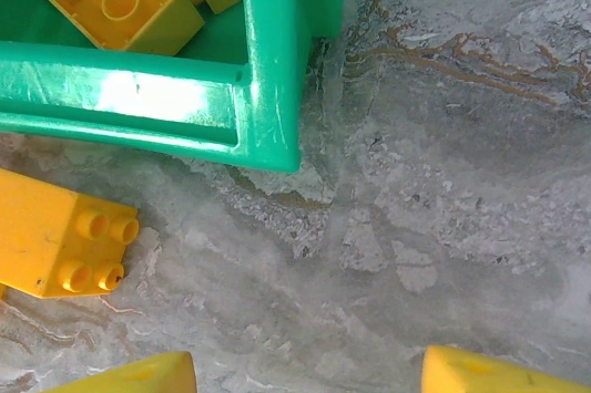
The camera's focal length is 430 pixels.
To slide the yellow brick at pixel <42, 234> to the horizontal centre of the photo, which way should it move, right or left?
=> Right
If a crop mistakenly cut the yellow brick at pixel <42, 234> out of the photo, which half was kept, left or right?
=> Right
